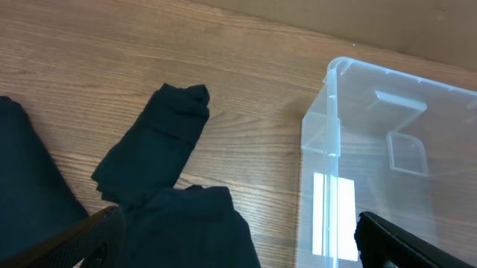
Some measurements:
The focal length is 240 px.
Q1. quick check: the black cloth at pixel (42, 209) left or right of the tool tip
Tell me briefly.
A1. Left!

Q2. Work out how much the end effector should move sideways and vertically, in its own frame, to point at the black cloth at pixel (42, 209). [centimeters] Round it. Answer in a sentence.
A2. You'd move 23 centimetres to the left and 13 centimetres down.

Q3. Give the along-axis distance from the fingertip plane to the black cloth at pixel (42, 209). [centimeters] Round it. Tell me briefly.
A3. Still 14 centimetres.

